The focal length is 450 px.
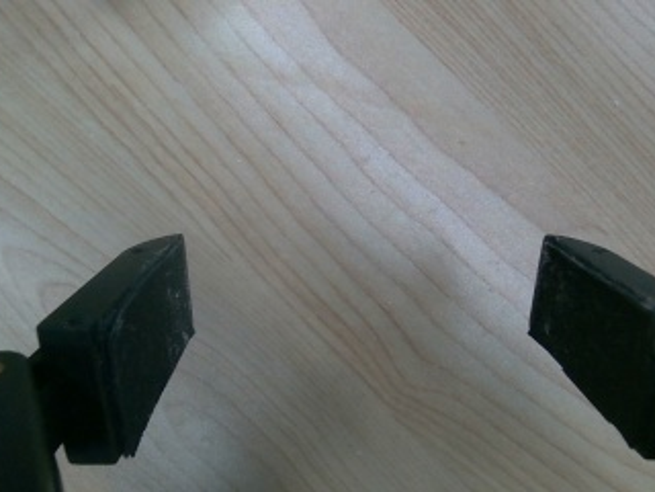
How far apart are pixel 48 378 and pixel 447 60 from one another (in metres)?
0.127

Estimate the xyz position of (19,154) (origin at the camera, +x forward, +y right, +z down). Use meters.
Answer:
(0.131, -0.090, -0.027)

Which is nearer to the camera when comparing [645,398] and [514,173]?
[645,398]

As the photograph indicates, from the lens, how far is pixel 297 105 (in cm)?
13.2

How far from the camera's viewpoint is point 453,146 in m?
0.134

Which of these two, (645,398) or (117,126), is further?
(117,126)

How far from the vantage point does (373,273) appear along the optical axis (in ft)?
0.442

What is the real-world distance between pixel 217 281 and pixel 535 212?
0.099 metres

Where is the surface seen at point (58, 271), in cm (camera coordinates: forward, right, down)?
(13.3, -8.0, 0.8)

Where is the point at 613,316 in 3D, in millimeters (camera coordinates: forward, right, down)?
(73, 48, 12)

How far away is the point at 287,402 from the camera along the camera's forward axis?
136 mm

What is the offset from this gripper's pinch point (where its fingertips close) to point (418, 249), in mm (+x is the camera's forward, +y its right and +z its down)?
(23, 16, -5)

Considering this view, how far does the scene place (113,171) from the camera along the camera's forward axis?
13.2cm

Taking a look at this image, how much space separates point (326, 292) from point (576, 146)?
89 millimetres

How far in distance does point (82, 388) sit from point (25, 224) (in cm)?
9.0

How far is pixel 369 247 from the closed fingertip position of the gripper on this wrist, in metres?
0.023

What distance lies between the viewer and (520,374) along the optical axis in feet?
0.449

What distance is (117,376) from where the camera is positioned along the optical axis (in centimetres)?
6.7

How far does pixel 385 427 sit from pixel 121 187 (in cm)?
10.7

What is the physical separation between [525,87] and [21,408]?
0.468ft

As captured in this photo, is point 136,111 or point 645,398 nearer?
point 645,398

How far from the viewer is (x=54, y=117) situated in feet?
0.431

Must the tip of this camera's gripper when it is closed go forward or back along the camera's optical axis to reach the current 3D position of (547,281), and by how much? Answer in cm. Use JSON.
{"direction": "back", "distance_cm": 2.1}

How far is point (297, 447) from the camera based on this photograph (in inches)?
5.37

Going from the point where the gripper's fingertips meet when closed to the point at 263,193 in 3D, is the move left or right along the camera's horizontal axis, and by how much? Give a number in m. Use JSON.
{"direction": "left", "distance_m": 0.030}
